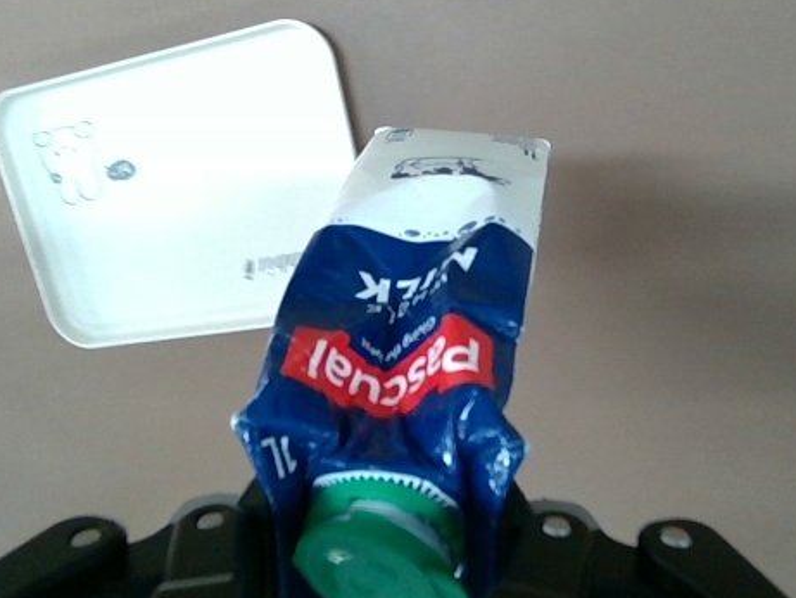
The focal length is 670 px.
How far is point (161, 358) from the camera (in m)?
0.571
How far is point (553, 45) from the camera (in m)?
0.440
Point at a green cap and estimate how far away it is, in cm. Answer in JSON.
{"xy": [382, 572], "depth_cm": 11.4}
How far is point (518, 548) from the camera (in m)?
0.109
